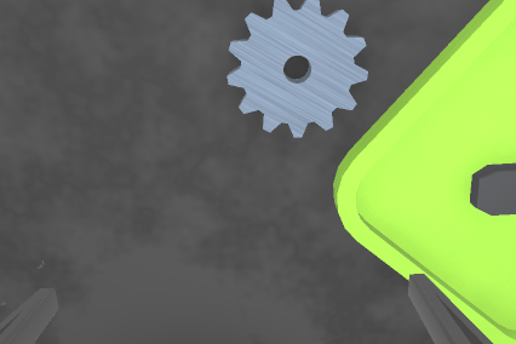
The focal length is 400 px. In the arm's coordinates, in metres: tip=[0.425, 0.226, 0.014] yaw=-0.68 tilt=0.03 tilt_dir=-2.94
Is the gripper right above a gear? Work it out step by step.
Gear: at (290, 41)
Spot straight below the gripper: (246, 185)
Error right in the picture ≈ 0.019 m
Error up in the picture ≈ 0.059 m
Picture right, in the arm's axes = (cos(yaw), sin(yaw)) = (cos(-0.68), sin(-0.68)) = (0.778, -0.629)
Picture up, in the arm's axes = (-sin(yaw), cos(yaw)) = (0.629, 0.778)
Move = error right * picture right + error up * picture up = 0.019 * (0.778, -0.629) + 0.059 * (0.629, 0.778) = (0.052, 0.034) m
Target = tip + move = (0.425, 0.226) + (0.052, 0.034) = (0.477, 0.260) m
Distance to move = sqrt(0.052^2 + 0.034^2) = 0.062 m
Lined up (within 0.02 m)? 0.062 >= 0.02, so no
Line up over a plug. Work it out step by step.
Plug: at (512, 188)
Spot straight below the gripper: (246, 185)
Error right in the picture ≈ 0.104 m
Error up in the picture ≈ 0.002 m
Picture right, in the arm's axes = (cos(yaw), sin(yaw)) = (cos(-0.68), sin(-0.68)) = (0.778, -0.629)
Picture up, in the arm's axes = (-sin(yaw), cos(yaw)) = (0.629, 0.778)
Move = error right * picture right + error up * picture up = 0.104 * (0.778, -0.629) + 0.002 * (0.629, 0.778) = (0.082, -0.064) m
Target = tip + move = (0.425, 0.226) + (0.082, -0.064) = (0.507, 0.162) m
Distance to move = sqrt(0.082^2 + (-0.064)^2) = 0.104 m
Lined up before the move (within 0.02 m)? 0.104 >= 0.02, so no
